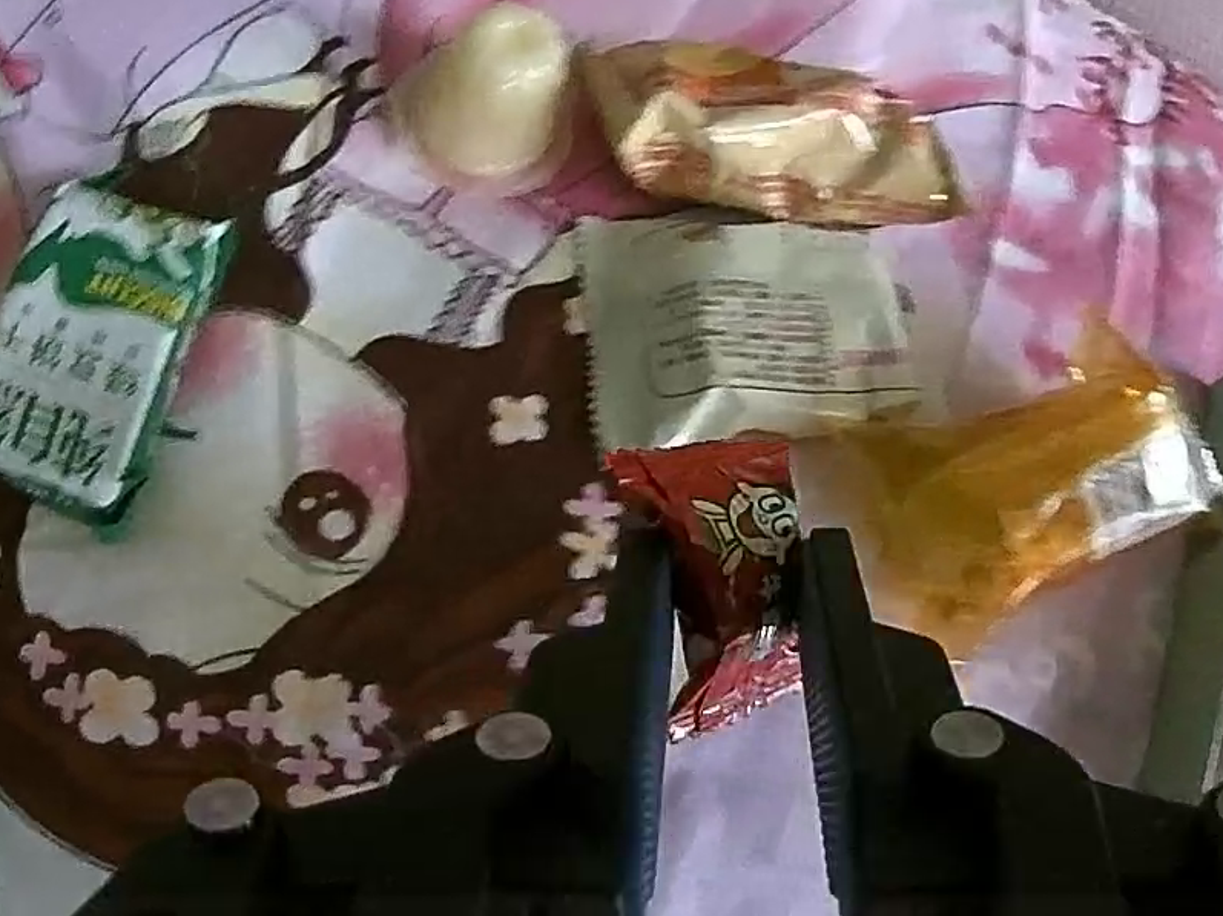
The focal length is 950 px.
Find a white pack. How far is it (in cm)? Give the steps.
Location: (743, 336)
Opposite edges: (589, 340), (910, 316)
Size in pixels = √((910 − 589)² + (340 − 316)²) = 322 px
True size ≈ 7.9 cm
Depth = focal length × true size / size in pixels = 950 × 7.9 / 322 = 23.3 cm
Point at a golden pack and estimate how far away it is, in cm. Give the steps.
Location: (772, 152)
Opposite edges: (754, 216), (780, 59)
Size in pixels = √((780 − 754)² + (216 − 59)²) = 159 px
True size ≈ 4.0 cm
Depth = focal length × true size / size in pixels = 950 × 4.0 / 159 = 23.9 cm
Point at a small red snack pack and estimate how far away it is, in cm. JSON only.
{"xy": [728, 568], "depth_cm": 11.3}
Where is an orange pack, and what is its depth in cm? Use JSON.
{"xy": [1035, 490], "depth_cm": 19.2}
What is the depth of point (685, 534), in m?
0.114
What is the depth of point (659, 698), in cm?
8.9
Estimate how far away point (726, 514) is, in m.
0.117
